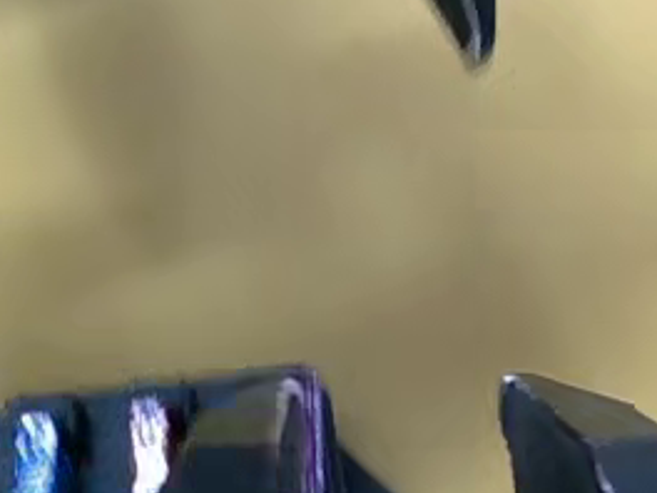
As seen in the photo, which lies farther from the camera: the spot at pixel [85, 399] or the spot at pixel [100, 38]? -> spot at pixel [100, 38]
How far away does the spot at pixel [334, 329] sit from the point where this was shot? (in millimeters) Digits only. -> 161
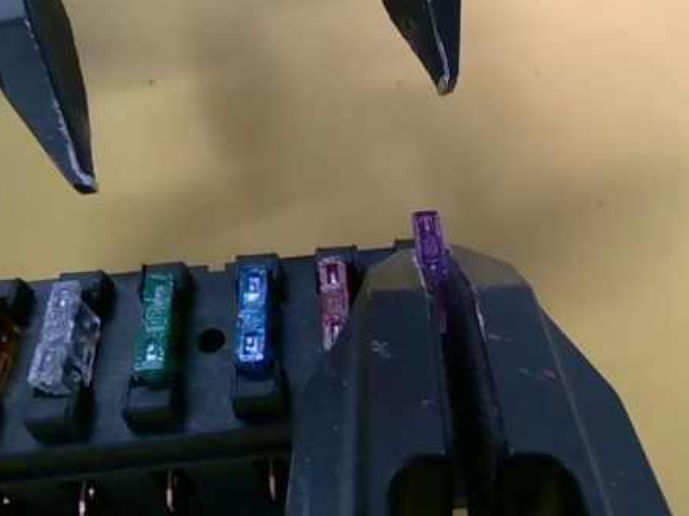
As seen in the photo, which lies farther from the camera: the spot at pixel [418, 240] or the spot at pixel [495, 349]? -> spot at pixel [418, 240]
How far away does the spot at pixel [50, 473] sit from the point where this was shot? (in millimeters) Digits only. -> 110
